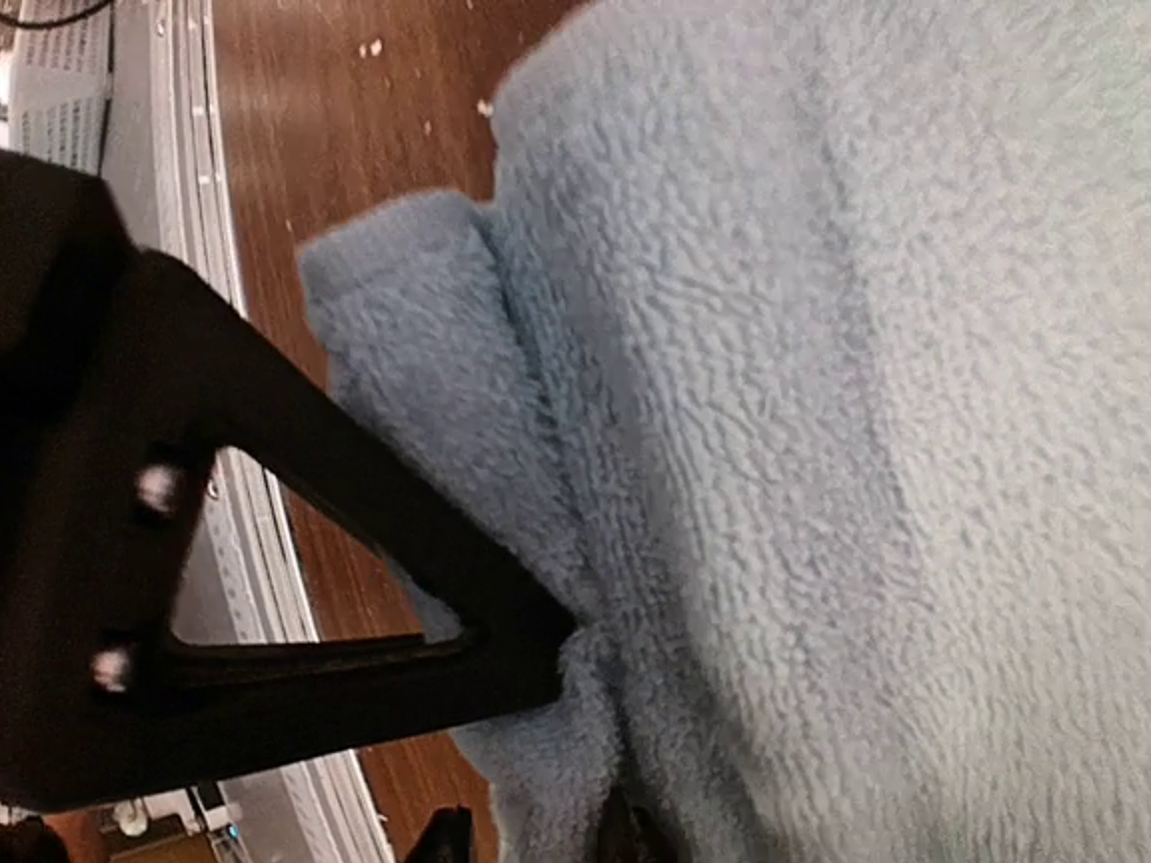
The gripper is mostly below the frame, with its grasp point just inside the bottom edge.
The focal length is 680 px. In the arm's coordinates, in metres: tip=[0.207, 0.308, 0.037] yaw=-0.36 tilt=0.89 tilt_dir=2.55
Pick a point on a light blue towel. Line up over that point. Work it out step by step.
Light blue towel: pixel (782, 358)
Where the gripper would land: (560, 825)
Error right in the image ≈ 0.024 m
Error up in the image ≈ 0.071 m
Image right, in the arm's axes = (cos(yaw), sin(yaw)) = (cos(-0.36), sin(-0.36)) = (0.936, -0.352)
Image up, in the arm's axes = (-sin(yaw), cos(yaw)) = (0.352, 0.936)
Move = error right × image right + error up × image up = 0.024 × (0.936, -0.352) + 0.071 × (0.352, 0.936) = (0.047, 0.058) m
New position = tip + move = (0.207, 0.308) + (0.047, 0.058) = (0.254, 0.366) m
Distance to move = √(0.047² + 0.058²) = 0.075 m
Lined up to begin with (within 0.02 m)? 0.075 ≥ 0.02, so no
